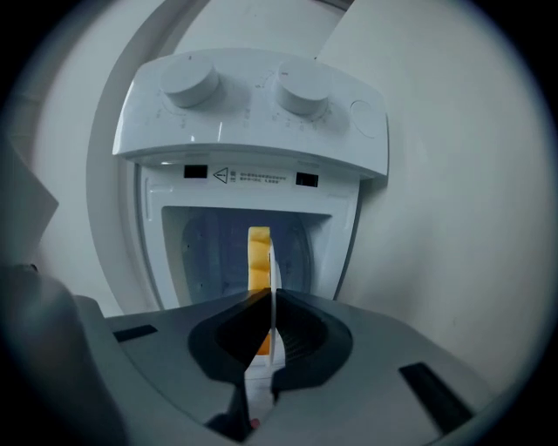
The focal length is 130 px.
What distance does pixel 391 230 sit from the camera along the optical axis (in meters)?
0.111

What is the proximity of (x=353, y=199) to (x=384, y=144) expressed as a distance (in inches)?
2.52

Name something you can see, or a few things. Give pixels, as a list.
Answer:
- plate (271, 261)

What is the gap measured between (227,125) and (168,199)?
0.275 ft

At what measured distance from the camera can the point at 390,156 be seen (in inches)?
4.31

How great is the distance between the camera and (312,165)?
109mm

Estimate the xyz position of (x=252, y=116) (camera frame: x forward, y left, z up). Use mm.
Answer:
(69, 17, 68)

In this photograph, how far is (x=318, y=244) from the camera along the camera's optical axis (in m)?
0.167

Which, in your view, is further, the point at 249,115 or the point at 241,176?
the point at 241,176

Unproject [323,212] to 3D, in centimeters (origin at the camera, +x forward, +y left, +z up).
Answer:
(13.2, -4.6, 1.0)

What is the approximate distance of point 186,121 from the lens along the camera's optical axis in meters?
0.061

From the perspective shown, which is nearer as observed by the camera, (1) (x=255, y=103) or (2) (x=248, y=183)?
(1) (x=255, y=103)

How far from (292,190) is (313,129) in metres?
0.052

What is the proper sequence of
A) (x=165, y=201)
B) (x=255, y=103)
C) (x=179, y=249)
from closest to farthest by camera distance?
1. (x=255, y=103)
2. (x=165, y=201)
3. (x=179, y=249)

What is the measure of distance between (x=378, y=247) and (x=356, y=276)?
0.053m

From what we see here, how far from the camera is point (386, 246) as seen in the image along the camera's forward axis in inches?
4.57

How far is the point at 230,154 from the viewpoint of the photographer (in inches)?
3.65

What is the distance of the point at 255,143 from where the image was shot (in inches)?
3.04
